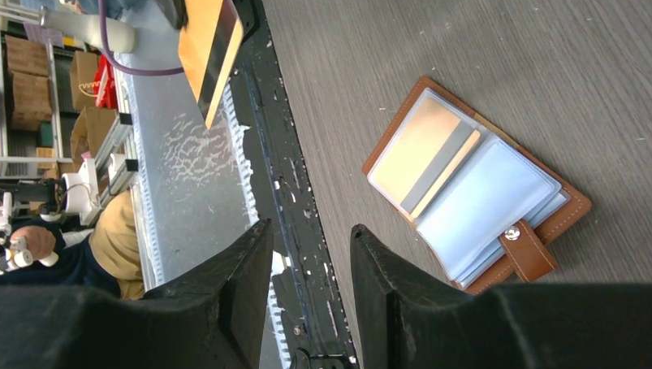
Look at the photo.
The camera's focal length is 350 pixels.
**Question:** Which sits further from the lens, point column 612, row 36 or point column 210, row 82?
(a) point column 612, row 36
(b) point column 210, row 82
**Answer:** (a)

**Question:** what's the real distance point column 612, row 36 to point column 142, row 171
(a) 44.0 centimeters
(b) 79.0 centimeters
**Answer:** (b)

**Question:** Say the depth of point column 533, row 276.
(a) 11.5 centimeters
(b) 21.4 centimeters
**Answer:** (b)

